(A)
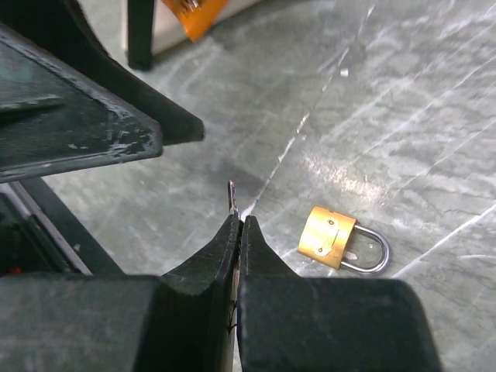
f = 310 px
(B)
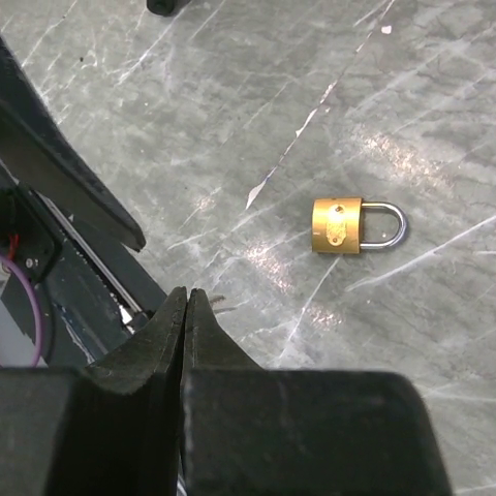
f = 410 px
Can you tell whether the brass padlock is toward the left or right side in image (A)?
right
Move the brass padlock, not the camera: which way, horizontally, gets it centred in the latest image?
left
